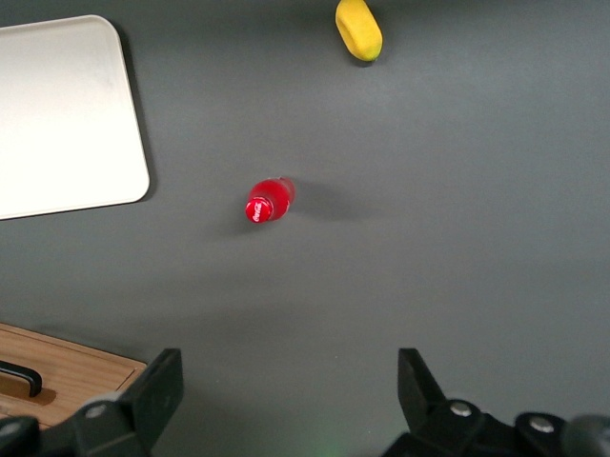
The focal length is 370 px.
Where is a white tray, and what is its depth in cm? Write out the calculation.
Position in the image: (67, 114)
Endpoints: (51, 21), (76, 210)
Size in the image = sqrt((76 - 51)^2 + (210 - 21)^2) = 191 px
Actual size: about 27.3 cm
Distance = focal length * actual size / size in the image = 370 * 27.3 / 191 = 52.9 cm
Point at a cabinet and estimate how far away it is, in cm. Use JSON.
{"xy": [67, 366], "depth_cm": 57.3}
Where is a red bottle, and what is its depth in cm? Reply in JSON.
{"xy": [267, 202], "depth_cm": 45.9}
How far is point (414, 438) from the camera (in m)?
0.080
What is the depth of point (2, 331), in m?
0.599
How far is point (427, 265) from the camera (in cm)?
59.2
